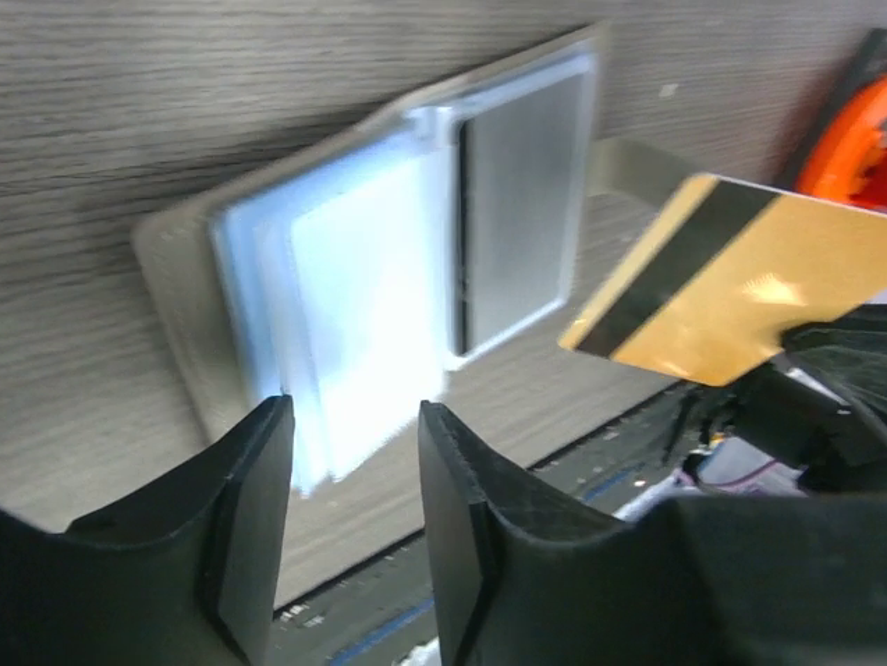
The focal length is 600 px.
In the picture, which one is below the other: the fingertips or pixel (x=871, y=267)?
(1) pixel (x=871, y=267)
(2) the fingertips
2
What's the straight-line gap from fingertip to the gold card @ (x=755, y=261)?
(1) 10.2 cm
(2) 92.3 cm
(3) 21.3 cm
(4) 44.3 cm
1
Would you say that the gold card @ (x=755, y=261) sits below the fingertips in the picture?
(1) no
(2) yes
1
